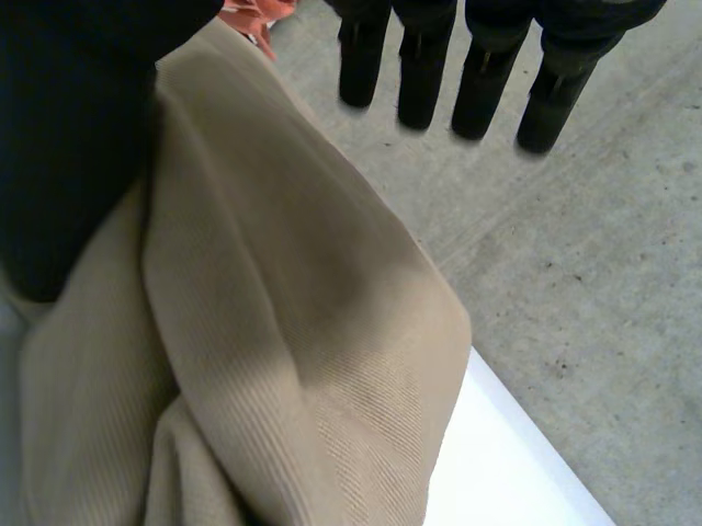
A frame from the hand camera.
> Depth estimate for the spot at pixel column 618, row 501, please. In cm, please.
52.0 centimetres.
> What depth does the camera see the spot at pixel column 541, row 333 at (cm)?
57.9 centimetres.
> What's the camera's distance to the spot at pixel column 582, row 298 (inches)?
22.2 inches.
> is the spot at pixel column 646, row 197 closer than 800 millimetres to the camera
Yep.
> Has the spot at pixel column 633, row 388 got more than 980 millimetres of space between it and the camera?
Nope.
